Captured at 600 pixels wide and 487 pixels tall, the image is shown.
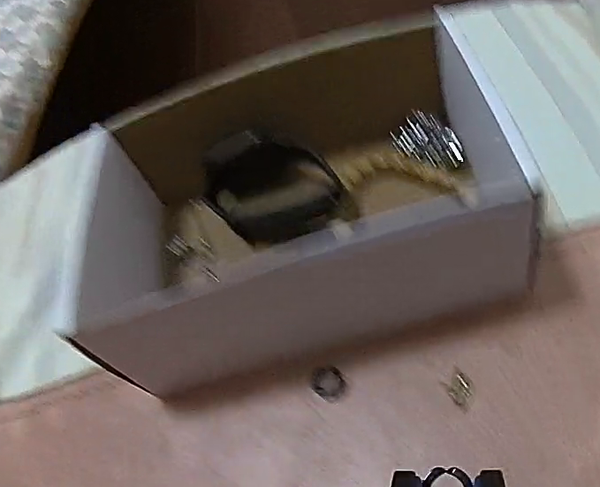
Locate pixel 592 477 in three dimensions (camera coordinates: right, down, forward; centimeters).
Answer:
(10.6, 8.5, 16.5)

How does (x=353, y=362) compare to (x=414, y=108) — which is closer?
(x=353, y=362)

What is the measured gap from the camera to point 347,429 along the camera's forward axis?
208mm

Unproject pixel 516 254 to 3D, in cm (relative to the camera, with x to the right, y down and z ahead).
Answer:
(8.1, 0.3, 19.4)

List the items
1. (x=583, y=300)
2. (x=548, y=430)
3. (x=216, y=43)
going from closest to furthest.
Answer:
(x=548, y=430) < (x=583, y=300) < (x=216, y=43)

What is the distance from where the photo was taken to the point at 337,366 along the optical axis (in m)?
0.226

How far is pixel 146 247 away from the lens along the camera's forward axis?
27.4 centimetres

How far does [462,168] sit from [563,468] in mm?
153

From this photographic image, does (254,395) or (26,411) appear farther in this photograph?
(26,411)

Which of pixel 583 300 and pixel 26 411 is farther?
pixel 26 411

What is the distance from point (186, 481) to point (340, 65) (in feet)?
0.664

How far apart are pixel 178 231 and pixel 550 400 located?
0.211 meters

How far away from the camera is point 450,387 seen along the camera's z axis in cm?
20.4

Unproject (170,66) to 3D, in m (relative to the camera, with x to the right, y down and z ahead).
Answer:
(-0.351, -0.458, 1.330)

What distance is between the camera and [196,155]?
0.943 ft

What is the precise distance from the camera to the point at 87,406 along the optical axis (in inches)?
10.16

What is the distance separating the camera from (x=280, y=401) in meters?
0.225

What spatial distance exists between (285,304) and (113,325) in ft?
0.213

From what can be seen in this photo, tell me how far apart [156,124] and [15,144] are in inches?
15.37

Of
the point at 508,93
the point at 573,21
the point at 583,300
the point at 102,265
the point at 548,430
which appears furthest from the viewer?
the point at 573,21

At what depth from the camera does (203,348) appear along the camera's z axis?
0.213 m

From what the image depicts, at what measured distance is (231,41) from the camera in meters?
1.308

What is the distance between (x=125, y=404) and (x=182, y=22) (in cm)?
144.8
